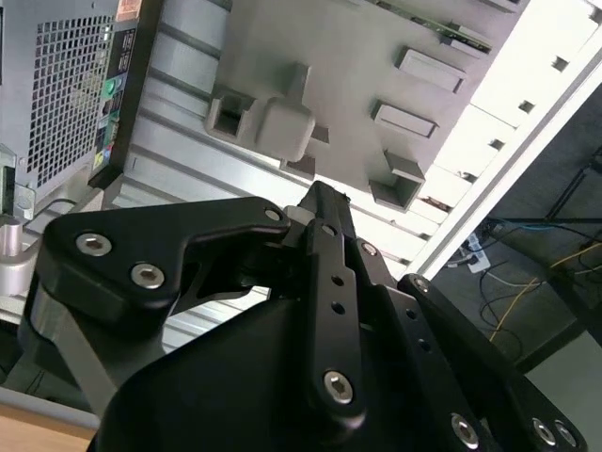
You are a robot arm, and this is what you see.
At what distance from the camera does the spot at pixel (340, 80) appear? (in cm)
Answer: Approx. 32.2 cm
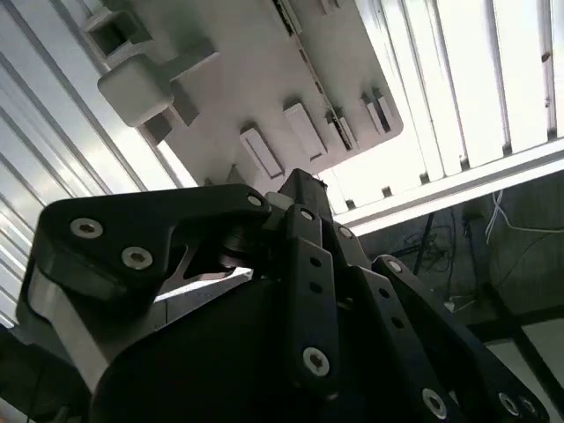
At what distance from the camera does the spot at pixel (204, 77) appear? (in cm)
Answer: Approx. 30.6 cm
